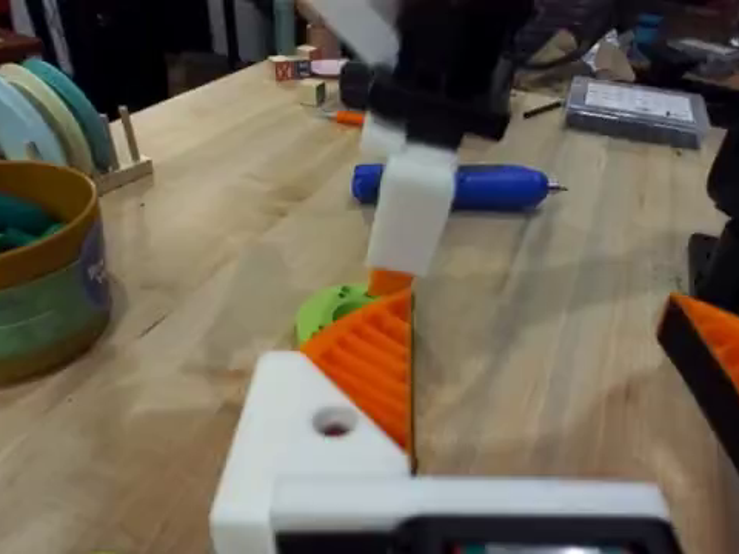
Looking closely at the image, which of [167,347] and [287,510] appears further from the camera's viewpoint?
[167,347]

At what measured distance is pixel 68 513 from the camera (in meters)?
0.305

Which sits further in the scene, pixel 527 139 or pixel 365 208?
pixel 527 139

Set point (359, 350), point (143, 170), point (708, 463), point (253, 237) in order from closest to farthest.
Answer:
point (359, 350)
point (708, 463)
point (253, 237)
point (143, 170)

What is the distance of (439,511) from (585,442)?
28.6 cm

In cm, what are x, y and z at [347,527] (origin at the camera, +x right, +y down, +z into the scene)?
(-0.4, 4.5, 10.0)

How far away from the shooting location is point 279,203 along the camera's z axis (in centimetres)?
58.7

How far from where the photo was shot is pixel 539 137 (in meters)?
0.767

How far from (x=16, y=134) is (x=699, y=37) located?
1.649 metres

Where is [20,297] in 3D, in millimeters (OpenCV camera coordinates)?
(-203, 12, 342)

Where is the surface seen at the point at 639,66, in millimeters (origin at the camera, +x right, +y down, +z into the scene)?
(634, -493, 1281)

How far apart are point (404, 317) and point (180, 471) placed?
0.216 metres

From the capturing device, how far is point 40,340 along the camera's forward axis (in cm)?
36.6

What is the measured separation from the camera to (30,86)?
51.8cm

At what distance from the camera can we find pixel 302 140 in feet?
2.388

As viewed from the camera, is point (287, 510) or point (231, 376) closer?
point (287, 510)

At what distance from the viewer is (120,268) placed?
0.485 metres

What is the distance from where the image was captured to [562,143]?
29.69 inches

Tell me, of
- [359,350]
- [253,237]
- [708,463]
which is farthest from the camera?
[253,237]

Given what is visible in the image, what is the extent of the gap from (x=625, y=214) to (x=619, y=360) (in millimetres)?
247

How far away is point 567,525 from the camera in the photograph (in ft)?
0.327

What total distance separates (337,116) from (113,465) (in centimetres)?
56.8

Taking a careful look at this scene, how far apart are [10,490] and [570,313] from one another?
1.294 feet
